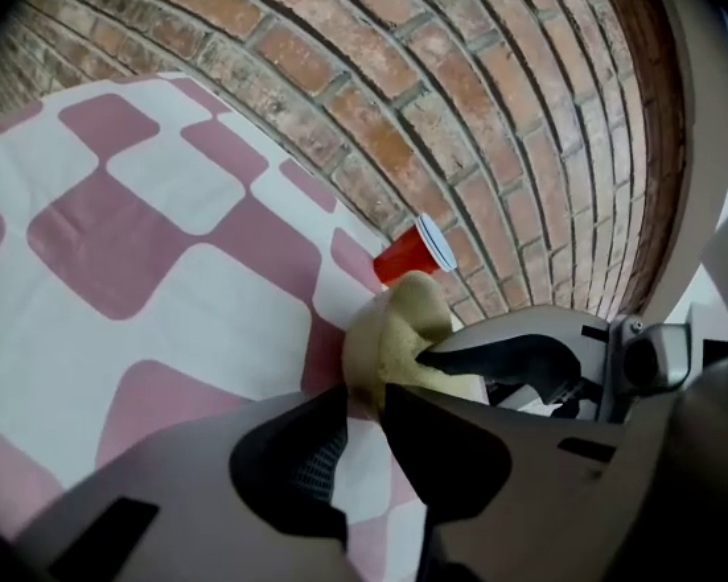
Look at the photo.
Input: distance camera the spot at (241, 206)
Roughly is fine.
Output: It's roughly 14 cm from the lens.
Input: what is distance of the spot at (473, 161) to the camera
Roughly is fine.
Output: I'd say 22 cm.
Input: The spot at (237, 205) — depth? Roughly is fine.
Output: About 13 cm from the camera.
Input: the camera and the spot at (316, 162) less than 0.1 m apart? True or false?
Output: false
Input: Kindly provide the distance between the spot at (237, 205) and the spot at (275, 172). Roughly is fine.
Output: ~8 cm
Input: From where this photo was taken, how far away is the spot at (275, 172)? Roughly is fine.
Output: Around 19 cm.
